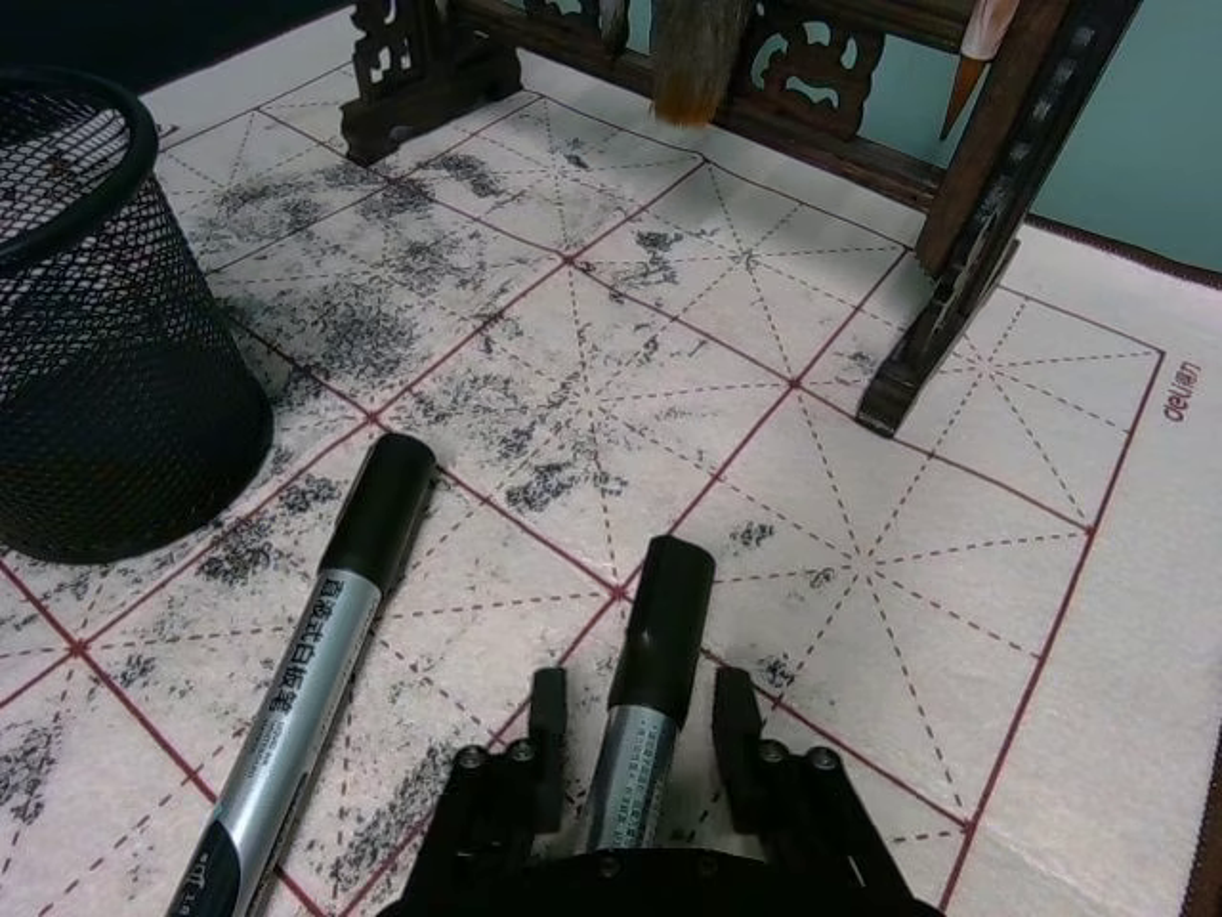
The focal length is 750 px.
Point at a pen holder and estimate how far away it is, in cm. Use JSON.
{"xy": [96, 344], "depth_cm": 17.1}
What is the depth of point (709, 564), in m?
0.201
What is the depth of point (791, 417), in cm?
25.1
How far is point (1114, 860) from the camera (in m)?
0.168
